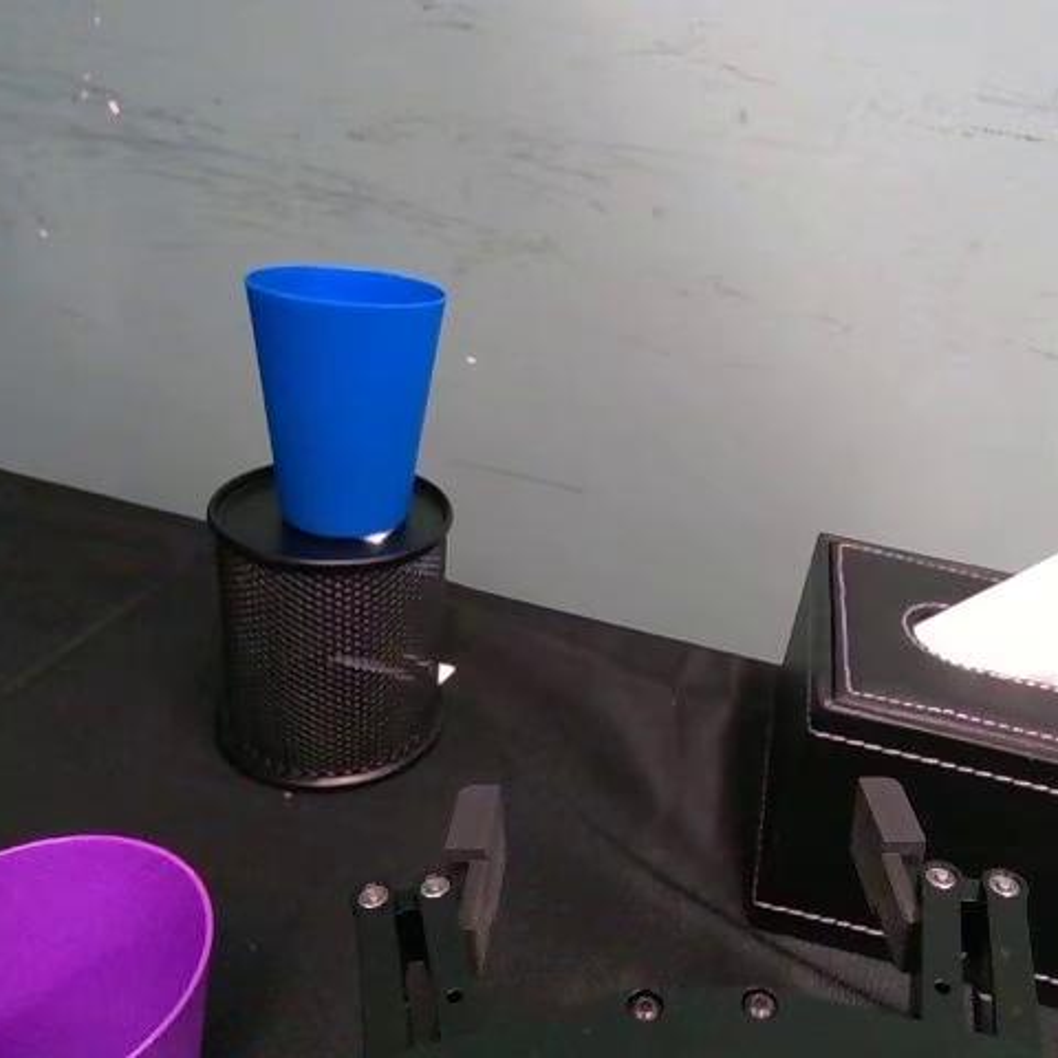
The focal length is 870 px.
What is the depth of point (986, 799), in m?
0.253
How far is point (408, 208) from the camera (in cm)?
66.6
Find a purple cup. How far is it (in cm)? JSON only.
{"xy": [56, 951], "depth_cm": 19.5}
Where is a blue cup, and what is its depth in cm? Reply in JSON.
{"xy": [347, 397], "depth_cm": 26.9}
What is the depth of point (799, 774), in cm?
26.7
